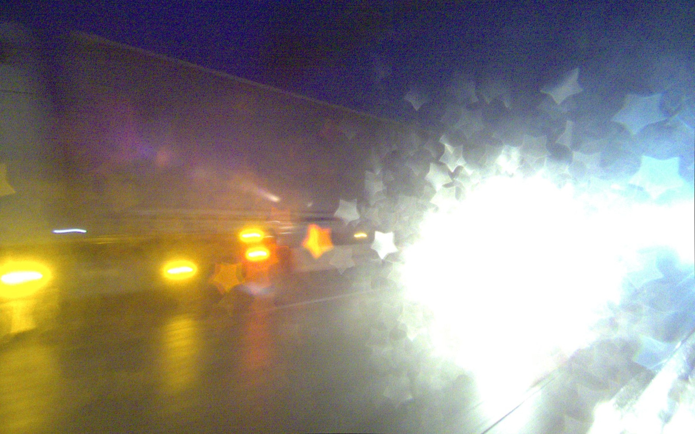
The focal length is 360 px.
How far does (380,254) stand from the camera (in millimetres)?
9164

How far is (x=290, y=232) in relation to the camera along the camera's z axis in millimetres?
7383

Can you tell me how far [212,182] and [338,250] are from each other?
10.6 ft

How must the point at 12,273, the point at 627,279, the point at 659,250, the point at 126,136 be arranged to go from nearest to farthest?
the point at 12,273, the point at 126,136, the point at 627,279, the point at 659,250

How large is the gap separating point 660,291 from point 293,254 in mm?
7485

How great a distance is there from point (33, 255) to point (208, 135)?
9.74 ft

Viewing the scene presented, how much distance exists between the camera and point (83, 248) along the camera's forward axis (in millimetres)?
5171

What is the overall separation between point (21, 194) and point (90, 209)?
763 mm

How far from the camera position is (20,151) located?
474cm

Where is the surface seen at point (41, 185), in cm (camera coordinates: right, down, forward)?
(-408, -36, 486)

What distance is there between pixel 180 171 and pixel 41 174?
179 centimetres

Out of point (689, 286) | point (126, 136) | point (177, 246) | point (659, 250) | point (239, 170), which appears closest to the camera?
point (126, 136)

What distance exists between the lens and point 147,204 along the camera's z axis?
18.4ft

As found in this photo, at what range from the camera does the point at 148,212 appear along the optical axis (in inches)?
224

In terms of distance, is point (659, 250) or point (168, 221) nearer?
point (168, 221)

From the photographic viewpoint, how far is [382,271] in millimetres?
9441

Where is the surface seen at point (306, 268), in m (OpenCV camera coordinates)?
(-0.78, 1.16, 7.80)

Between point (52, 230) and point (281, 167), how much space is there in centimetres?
379

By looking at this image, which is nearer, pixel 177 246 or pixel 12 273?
pixel 12 273

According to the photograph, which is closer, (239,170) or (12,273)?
(12,273)

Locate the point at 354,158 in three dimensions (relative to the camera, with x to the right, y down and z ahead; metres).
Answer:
(0.29, -1.26, 8.62)

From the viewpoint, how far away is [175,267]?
597 cm

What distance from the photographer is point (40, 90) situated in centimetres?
489
